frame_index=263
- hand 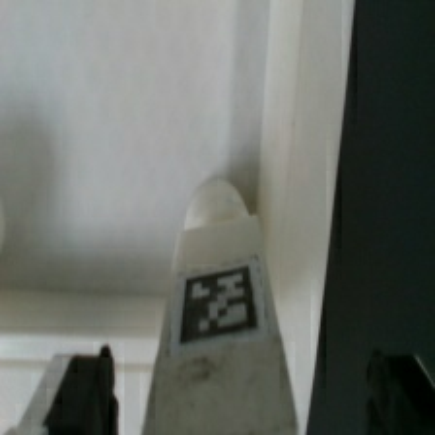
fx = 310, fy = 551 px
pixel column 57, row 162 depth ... 141 mm
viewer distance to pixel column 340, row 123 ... 125 mm
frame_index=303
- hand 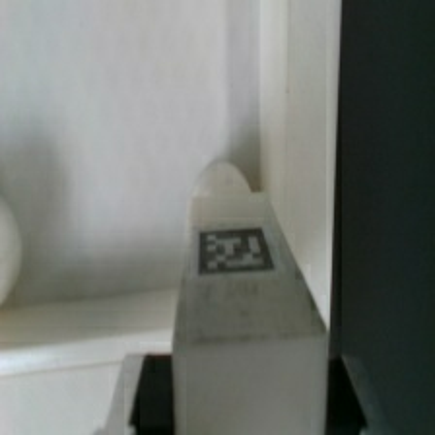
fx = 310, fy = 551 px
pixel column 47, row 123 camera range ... 143 mm
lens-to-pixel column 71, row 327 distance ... 142 mm
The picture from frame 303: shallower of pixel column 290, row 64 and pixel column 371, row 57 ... pixel column 290, row 64
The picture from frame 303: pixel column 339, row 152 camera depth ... 156 mm
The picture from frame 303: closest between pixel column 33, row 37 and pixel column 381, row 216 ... pixel column 33, row 37
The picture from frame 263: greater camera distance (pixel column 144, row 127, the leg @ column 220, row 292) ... pixel column 144, row 127
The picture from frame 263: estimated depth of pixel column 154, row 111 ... 142 mm
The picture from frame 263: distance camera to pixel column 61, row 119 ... 139 mm
